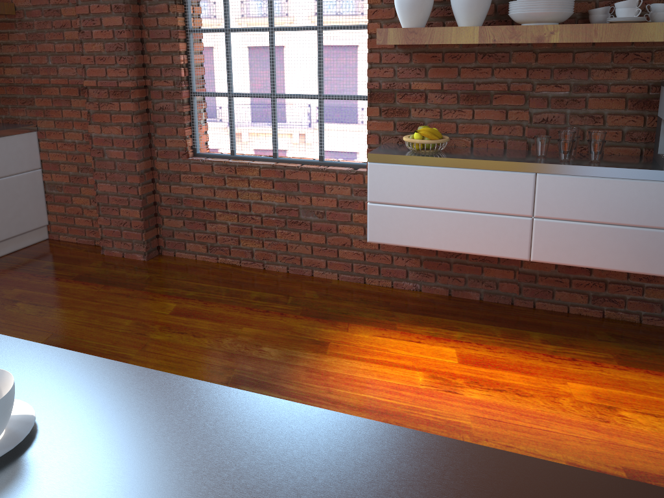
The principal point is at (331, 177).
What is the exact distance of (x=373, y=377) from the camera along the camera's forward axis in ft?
8.08

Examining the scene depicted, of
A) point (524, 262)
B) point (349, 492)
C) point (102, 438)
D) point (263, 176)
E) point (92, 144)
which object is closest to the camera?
point (349, 492)

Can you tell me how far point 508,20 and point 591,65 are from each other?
45cm

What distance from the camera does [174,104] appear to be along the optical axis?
3668 millimetres

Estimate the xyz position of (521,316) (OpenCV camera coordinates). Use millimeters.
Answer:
(998, 734, 3002)

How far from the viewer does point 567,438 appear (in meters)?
2.07

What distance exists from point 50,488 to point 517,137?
2691mm

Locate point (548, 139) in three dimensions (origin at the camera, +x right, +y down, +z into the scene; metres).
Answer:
(1.03, -0.18, 2.70)

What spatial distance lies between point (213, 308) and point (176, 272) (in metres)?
0.63

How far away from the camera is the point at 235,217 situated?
3.68m

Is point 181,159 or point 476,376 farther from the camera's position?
point 181,159

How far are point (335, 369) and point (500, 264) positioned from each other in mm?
1148

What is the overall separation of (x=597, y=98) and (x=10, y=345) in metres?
2.66

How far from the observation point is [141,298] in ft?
10.7

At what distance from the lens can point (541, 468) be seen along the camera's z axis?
0.68 m

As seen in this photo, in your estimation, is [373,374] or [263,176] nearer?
[373,374]

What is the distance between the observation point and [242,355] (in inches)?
104

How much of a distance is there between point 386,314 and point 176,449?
2.41m

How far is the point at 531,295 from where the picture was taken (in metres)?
3.09

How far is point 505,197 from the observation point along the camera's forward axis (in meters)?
2.69

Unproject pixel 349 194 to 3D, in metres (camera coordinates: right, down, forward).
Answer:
(0.10, 0.10, 3.35)

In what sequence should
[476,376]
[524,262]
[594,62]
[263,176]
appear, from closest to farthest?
[476,376], [594,62], [524,262], [263,176]
